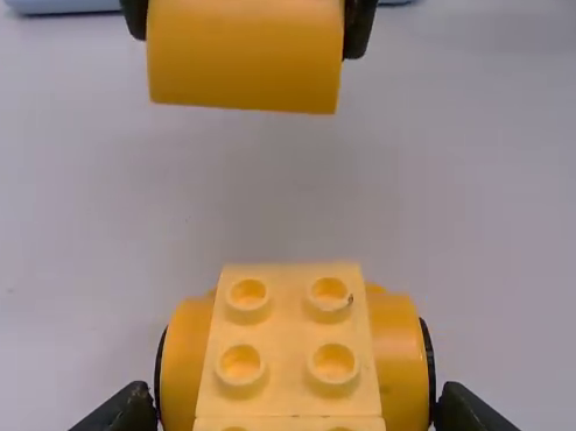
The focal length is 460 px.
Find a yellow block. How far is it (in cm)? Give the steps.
Pixel: (246, 33)
Opposite edges: (147, 36), (342, 36)
Size in the image = 342 − 147 = 195 px
Physical size ≈ 3.0 cm
Depth = focal length × physical size / size in the image = 460 × 3.0 / 195 = 7.1 cm
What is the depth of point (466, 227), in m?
0.170
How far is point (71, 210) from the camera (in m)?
0.184
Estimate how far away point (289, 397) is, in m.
0.074
